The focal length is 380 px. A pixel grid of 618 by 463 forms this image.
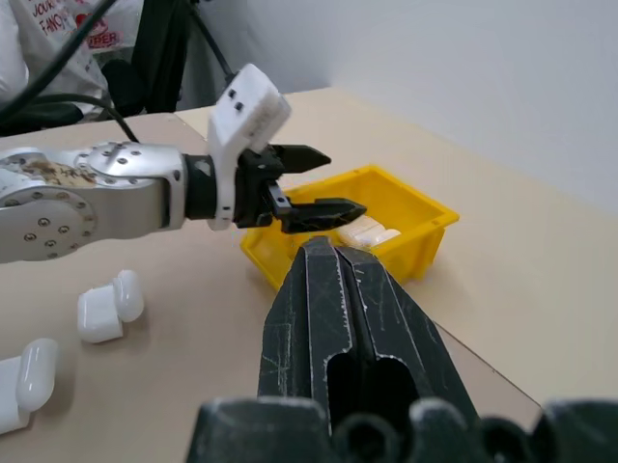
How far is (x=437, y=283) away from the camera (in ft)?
1.28

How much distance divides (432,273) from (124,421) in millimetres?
307

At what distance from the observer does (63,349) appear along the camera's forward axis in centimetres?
29.3

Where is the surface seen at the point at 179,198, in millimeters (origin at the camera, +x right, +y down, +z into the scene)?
(-83, -22, 255)

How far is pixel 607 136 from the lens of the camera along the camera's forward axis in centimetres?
50.9

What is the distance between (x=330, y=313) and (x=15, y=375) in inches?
11.07

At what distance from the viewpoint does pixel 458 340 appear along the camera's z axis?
335mm

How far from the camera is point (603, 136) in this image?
512mm

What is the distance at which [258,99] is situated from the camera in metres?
0.23

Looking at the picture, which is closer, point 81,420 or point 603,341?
point 81,420

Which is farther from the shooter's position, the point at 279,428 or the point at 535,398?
the point at 535,398

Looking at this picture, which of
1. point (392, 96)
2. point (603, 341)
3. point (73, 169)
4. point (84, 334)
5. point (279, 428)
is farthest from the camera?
point (392, 96)

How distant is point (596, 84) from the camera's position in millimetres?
502

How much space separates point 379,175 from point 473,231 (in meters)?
0.16

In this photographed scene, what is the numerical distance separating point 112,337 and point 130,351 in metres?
0.02

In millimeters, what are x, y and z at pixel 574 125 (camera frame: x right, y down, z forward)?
(384, -149, 534)

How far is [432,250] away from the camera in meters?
0.38

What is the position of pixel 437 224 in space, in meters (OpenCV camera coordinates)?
(0.126, -0.006, 0.358)

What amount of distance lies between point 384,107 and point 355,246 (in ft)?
1.60

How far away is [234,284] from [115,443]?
0.519 feet

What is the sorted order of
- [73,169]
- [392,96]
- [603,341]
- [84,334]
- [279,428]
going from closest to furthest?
[279,428] < [73,169] < [84,334] < [603,341] < [392,96]

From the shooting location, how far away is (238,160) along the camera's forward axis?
26.7 cm

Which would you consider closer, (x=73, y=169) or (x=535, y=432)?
(x=535, y=432)
